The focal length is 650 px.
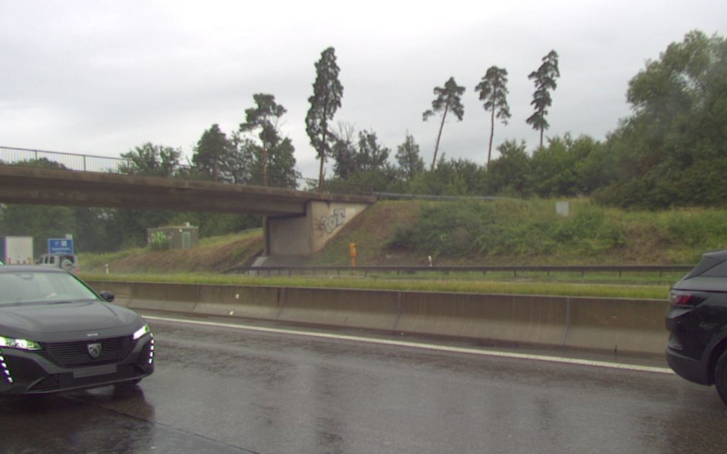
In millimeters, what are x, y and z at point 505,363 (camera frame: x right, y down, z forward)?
(2364, 2215, 10747)

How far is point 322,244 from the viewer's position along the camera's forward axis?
52291 millimetres

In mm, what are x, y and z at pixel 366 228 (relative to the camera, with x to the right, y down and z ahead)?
(322, 140, 52320)

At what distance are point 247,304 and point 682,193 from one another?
35744 millimetres

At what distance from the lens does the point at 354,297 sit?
1336 centimetres

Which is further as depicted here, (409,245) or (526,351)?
(409,245)

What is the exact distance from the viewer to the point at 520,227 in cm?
4231

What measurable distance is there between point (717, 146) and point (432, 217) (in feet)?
64.2

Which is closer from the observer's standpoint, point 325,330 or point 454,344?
point 454,344

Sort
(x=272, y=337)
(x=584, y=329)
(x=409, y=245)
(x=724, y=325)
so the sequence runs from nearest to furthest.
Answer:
(x=724, y=325) < (x=584, y=329) < (x=272, y=337) < (x=409, y=245)

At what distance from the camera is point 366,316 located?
1308 centimetres

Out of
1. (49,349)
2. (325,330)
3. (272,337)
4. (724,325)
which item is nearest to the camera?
(724,325)

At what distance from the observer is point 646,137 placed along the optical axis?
163 feet

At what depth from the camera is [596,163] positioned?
6414 cm

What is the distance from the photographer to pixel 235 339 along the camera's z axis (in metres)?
16.1

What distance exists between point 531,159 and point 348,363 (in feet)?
200

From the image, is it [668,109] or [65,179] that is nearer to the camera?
[65,179]

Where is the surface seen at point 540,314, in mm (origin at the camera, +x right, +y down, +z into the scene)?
(2895, 1388, 10520)

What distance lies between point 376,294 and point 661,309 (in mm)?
7464

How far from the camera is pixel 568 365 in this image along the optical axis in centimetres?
1001

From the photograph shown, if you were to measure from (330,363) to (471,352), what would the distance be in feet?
14.4

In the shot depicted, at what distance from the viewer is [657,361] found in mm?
6015

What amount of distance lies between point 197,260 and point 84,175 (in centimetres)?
2814
